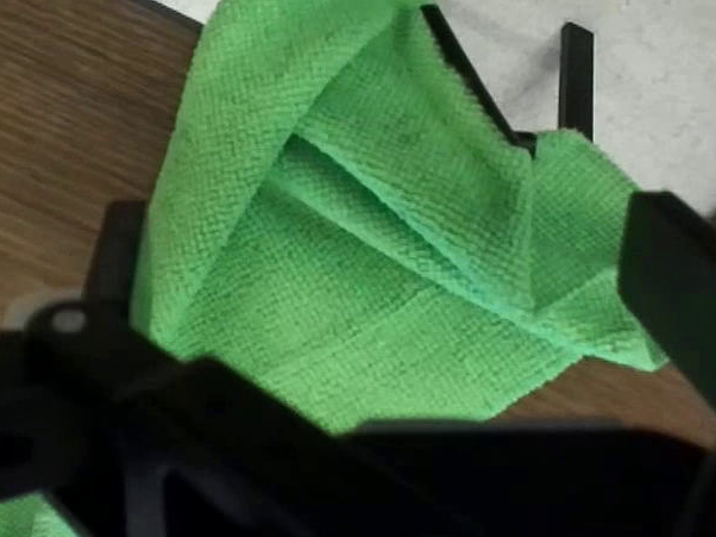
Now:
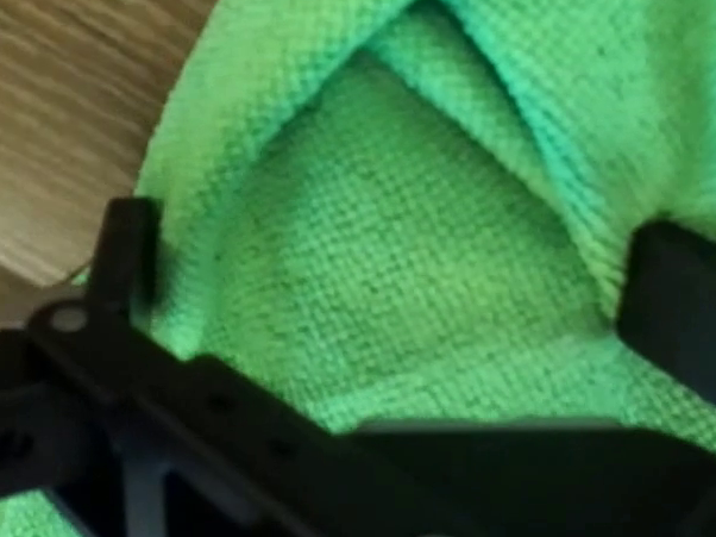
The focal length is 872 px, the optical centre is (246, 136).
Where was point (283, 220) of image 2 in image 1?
out of view
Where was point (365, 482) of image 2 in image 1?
on the gripper
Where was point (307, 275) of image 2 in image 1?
out of view
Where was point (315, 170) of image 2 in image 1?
out of view
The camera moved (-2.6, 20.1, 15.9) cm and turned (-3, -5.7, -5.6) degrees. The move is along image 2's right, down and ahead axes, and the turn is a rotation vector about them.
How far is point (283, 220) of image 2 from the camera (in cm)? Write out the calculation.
Match in image 1: out of view, so can't triangulate
Depth by eye: about 15.0 cm
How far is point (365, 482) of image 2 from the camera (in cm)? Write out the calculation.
Match in image 1: it moves with the camera, so can't triangulate
Depth by eye: about 7.8 cm
